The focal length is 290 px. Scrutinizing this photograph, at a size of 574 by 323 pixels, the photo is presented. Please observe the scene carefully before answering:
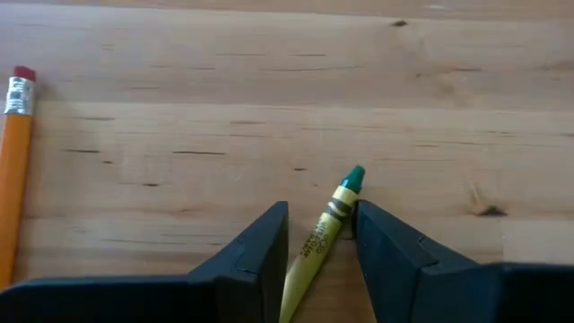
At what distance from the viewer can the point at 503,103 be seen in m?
0.120

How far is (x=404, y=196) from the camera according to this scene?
111mm

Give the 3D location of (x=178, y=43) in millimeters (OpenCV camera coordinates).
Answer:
(-48, -51, 123)

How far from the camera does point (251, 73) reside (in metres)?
0.121

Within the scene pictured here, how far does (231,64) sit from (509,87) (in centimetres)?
11.8

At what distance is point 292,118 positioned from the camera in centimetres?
11.7

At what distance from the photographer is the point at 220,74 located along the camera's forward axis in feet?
0.395

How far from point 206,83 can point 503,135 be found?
0.123 m

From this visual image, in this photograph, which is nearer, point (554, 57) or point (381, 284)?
point (381, 284)

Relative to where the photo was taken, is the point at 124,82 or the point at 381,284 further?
the point at 124,82

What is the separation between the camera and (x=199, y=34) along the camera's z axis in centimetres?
12.4

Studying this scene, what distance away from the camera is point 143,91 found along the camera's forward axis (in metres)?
0.118

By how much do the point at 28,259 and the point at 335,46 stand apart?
0.144 metres

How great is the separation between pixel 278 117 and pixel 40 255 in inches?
3.99

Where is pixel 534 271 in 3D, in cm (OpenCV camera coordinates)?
(2.9, 1.3, 3.4)

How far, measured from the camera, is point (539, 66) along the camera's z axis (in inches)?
4.88
